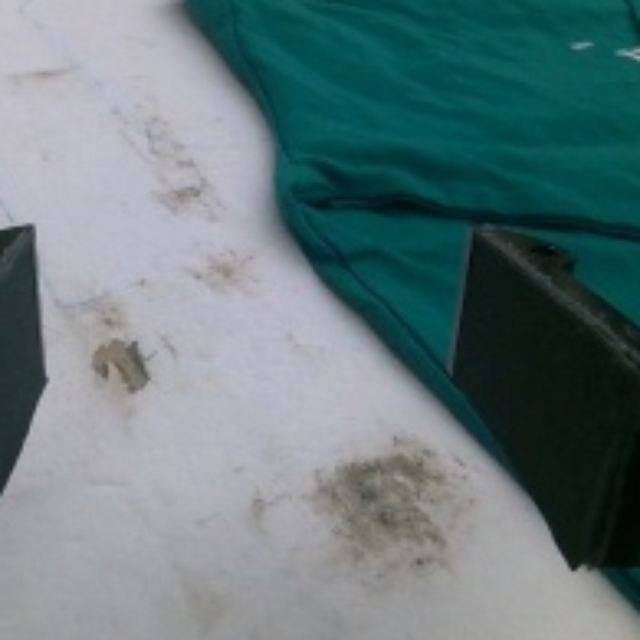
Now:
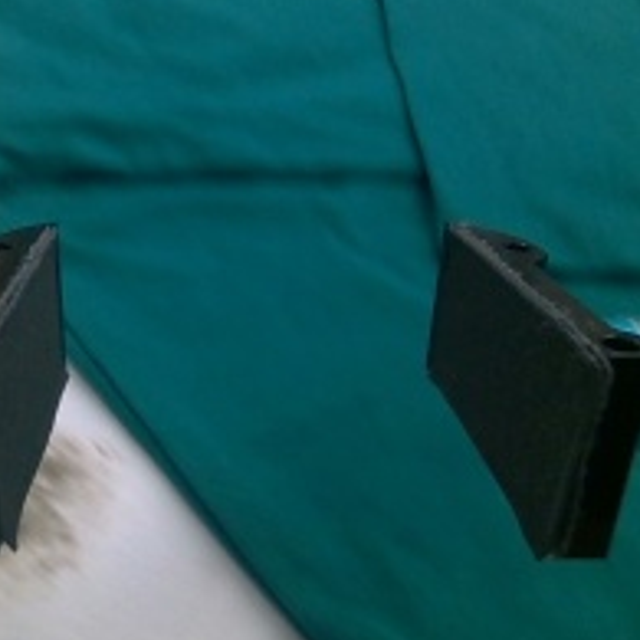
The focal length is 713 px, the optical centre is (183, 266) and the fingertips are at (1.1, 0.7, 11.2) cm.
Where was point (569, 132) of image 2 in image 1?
out of view
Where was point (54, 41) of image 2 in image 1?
[353, 84]
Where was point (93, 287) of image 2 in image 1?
[432, 306]
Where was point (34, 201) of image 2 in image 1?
[358, 221]
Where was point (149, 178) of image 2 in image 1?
[469, 215]
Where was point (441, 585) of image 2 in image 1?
out of view
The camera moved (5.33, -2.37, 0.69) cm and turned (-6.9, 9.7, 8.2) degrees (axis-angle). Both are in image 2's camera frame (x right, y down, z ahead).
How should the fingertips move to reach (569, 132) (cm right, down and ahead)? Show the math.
Same point in image 1: out of view, so can't triangulate
Depth ≈ 23.6 cm
Right of the camera = (x - centre x) · depth / focal length = (569 - 183) · 23.6 / 713 = 12.8 cm
Down from the camera = (y - centre y) · depth / focal length = (132 - 266) · 23.6 / 713 = -4.4 cm
Offset = (right, down, depth) - fingertips = (12.8, -4.4, 23.6) - (1.1, 0.7, 11.2) = (11.7, -5.1, 12.4) cm
Is that point where the fingertips would close? no
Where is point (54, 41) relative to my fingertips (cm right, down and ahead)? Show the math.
Same point in image 1: (353, 84)
Lens distortion: small
Without the rotation = (353, 84) rotated by (6.9, -9.7, -8.2) degrees = (200, -20)
Disparity in x = 200 - 54 = 146 px
Pixels from centre = 200 - 183 = 17 px
Depth = (focal length · move right - pixels from centre · move ahead) / disparity = (713 · 5.33 - 17 · 0.69) / 146 = (3800.29 - 11.73) / 146 = 3788.56 / 146 = 25.9 cm
Right of the camera = (x - centre x) · depth / focal length = (54 - 183) · 25.9 / 713 = -4.7 cm
Down from the camera = (y - centre y) · depth / focal length = (41 - 266) · 25.9 / 713 = -8.2 cm
Offset = (right, down, depth) - fingertips = (-4.7, -8.2, 25.9) - (1.1, 0.7, 11.2) = (-5.8, -8.9, 14.7) cm
Is that point where the fingertips would close? no
